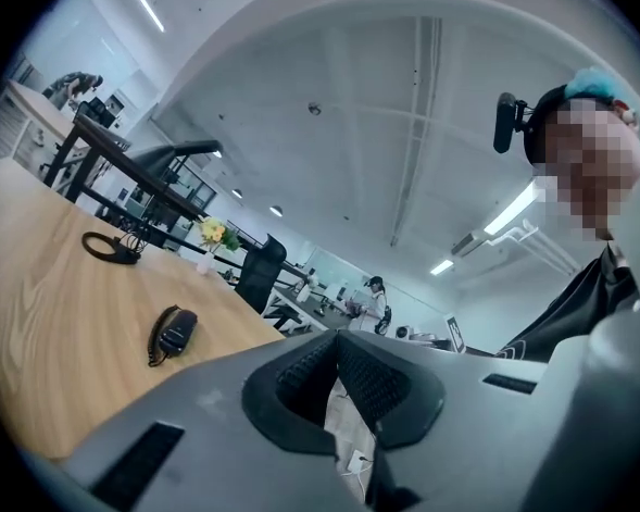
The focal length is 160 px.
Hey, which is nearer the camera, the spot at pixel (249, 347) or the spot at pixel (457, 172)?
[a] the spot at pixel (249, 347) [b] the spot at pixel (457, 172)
a
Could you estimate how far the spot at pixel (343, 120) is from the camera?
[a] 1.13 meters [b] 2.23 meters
b
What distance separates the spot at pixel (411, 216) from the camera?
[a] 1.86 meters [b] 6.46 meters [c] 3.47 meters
c
